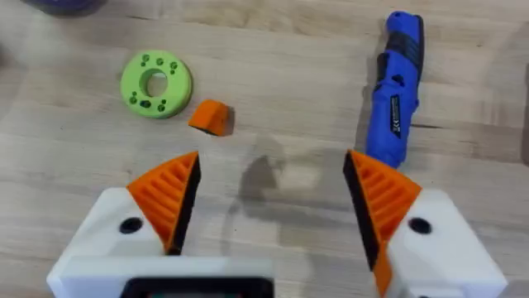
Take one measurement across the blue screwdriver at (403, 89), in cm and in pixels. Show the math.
True span ≈ 4.9 cm
Endpoints: (376, 84), (418, 93)
Span in the image = √((418 - 376)² + (93 - 84)²) = 43 px
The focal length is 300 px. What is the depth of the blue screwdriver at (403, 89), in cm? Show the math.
Distance = focal length × true span / span in the image = 300 × 4.9 / 43 = 34.2 cm
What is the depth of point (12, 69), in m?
0.421
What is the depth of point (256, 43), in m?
0.408
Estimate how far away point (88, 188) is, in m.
0.405
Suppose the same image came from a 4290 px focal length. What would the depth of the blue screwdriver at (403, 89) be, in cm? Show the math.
Distance = focal length × true span / span in the image = 4290 × 4.9 / 43 = 488.9 cm
